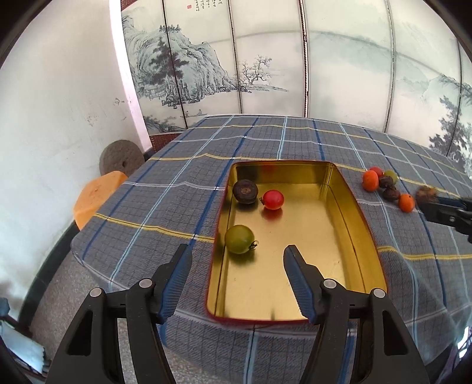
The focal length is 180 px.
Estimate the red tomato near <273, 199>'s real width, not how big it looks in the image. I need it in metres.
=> My estimate is 0.031 m.
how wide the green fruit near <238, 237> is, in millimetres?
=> My estimate is 36 mm.
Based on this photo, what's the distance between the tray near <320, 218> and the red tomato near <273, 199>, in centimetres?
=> Around 8.0 cm.
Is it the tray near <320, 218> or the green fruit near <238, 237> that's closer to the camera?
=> The green fruit sits closer.
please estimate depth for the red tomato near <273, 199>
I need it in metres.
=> Looks like 0.259 m.
